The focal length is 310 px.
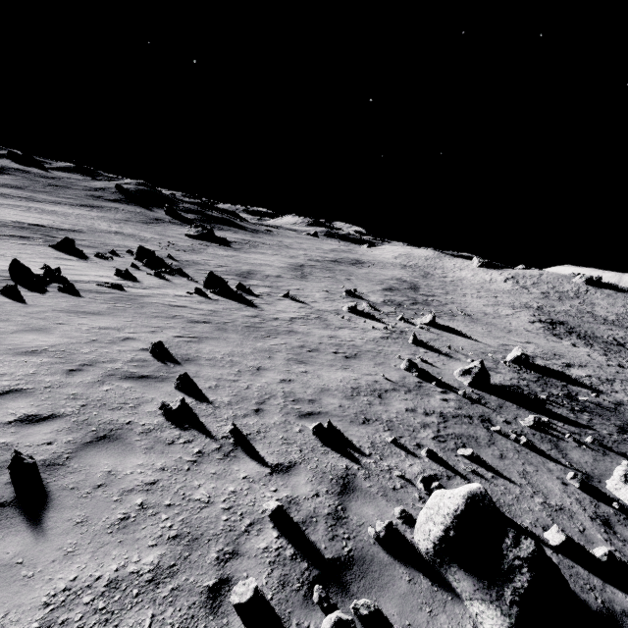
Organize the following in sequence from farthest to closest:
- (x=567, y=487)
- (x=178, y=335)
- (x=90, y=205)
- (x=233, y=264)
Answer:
(x=90, y=205) → (x=233, y=264) → (x=178, y=335) → (x=567, y=487)

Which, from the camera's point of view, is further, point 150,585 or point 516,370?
point 516,370

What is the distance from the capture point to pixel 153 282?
2100 centimetres

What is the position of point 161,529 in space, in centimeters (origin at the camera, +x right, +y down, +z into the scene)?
(-185, 261, 381)

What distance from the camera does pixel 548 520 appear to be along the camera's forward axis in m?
6.45

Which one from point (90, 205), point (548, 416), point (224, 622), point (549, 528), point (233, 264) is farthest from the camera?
point (90, 205)

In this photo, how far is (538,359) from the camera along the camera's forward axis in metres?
22.7

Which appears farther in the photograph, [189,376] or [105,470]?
[189,376]

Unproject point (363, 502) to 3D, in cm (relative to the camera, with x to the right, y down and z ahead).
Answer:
(83, 317, 527)

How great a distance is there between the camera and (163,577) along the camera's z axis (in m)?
3.29

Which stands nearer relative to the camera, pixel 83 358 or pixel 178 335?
pixel 83 358

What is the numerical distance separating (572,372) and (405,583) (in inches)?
939

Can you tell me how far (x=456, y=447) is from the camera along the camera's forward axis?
332 inches

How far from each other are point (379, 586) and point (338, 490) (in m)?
1.59

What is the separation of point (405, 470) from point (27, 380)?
25.5 ft

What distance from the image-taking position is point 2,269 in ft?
50.9

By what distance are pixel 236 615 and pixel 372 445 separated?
4630 mm

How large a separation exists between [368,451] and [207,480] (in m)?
3.59

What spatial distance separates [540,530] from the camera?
6.07 meters

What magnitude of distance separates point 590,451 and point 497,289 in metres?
56.5

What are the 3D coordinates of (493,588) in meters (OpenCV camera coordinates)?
(2.21, 3.38, 3.87)

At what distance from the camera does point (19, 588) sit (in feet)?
9.40

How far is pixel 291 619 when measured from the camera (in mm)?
3250
